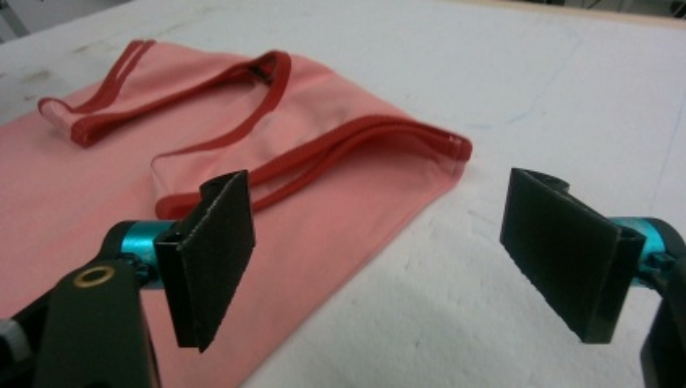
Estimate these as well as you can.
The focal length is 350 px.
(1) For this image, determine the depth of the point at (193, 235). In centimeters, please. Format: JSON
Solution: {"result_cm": 7.1}
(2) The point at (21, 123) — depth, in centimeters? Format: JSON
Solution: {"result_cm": 28.4}
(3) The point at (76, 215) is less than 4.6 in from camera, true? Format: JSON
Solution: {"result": false}
